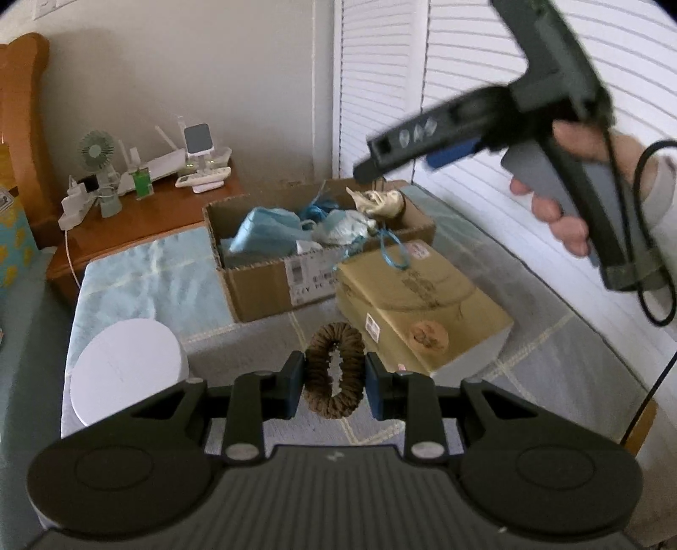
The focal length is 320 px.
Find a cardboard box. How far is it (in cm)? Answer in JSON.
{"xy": [424, 317], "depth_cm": 22.6}
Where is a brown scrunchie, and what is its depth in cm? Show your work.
Location: (342, 336)
Edge pixels: (334, 323), (334, 419)
Apparent span = 419 − 323 = 96 px
Real span ≈ 4.2 cm
Distance = focal length × real span ÷ apparent span = 320 × 4.2 ÷ 96 = 14.0 cm
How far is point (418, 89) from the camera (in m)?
0.468
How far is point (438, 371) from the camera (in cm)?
19.5
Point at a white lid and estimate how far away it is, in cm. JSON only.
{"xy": [135, 359], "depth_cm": 18.2}
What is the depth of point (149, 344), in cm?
19.3
